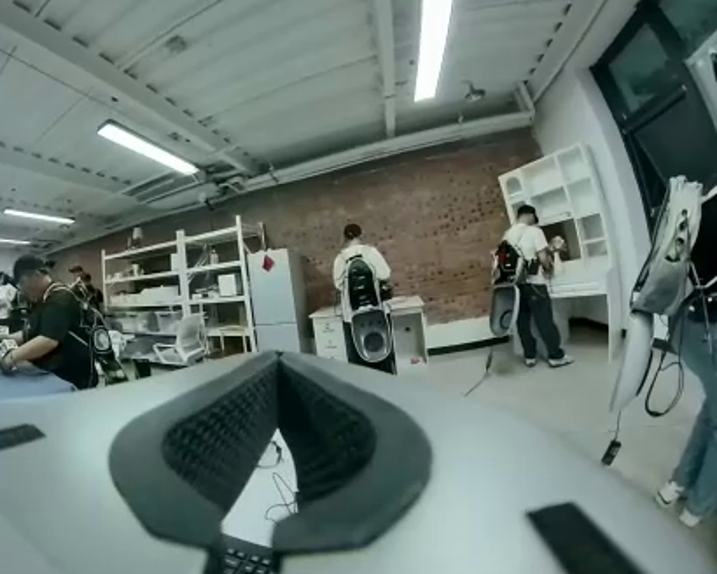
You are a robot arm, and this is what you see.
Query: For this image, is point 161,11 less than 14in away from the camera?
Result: no
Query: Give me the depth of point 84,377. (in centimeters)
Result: 106.8cm
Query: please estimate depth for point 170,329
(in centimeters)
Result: 313.7cm
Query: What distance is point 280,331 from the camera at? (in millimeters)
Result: 3006mm
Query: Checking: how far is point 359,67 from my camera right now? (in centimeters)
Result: 190.9cm
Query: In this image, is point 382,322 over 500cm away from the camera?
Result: no
